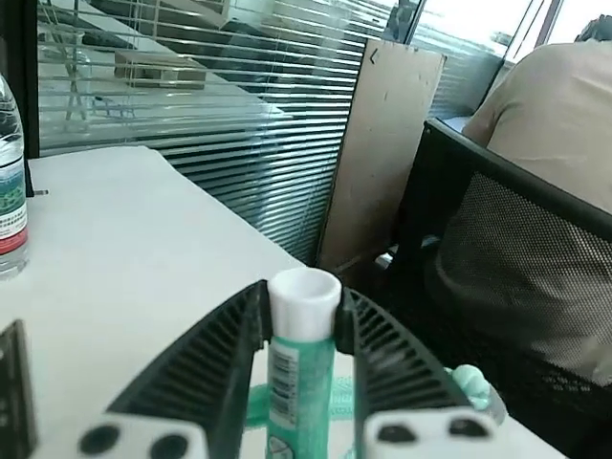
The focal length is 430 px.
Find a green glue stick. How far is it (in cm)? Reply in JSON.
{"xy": [296, 349], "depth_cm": 12.7}
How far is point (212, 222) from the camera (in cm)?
54.8
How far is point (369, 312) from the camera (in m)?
0.118
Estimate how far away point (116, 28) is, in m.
0.635
